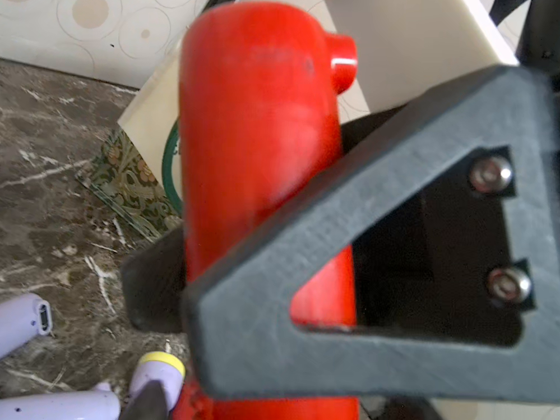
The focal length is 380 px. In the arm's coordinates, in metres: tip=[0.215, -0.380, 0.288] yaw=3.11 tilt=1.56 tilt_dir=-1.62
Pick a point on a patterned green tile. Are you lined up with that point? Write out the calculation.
Patterned green tile: pixel (132, 183)
Spot straight below the gripper: (275, 399)
Error right in the picture ≈ -0.049 m
Error up in the picture ≈ 0.370 m
Picture right, in the arm's axes = (cos(yaw), sin(yaw)) = (cos(3.11), sin(3.11)) = (-1.000, 0.032)
Picture up, in the arm's axes = (-sin(yaw), cos(yaw)) = (-0.032, -1.000)
Move = error right × picture right + error up × picture up = -0.049 × (-1.000, 0.032) + 0.370 × (-0.032, -1.000) = (0.037, -0.372) m
Goal = tip + move = (0.215, -0.380) + (0.037, -0.372) = (0.252, -0.752) m
Distance to move = √(0.037² + (-0.372)²) = 0.374 m
Lined up (within 0.02 m)? 0.374 ≥ 0.02, so no
